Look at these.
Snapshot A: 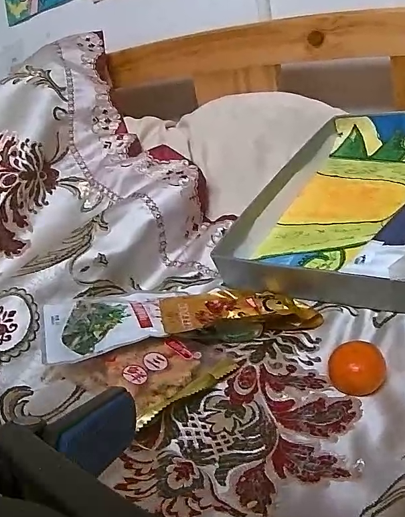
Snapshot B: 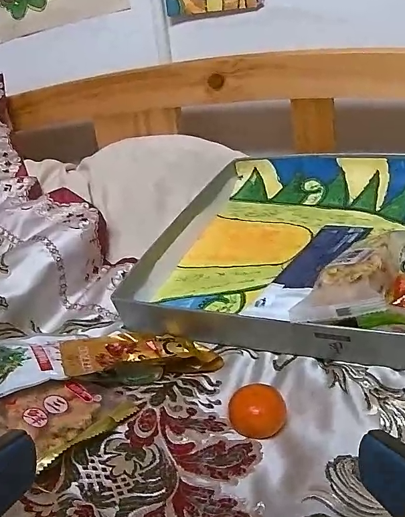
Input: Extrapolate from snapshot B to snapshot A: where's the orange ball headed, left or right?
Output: Right
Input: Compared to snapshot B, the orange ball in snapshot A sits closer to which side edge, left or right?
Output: Right
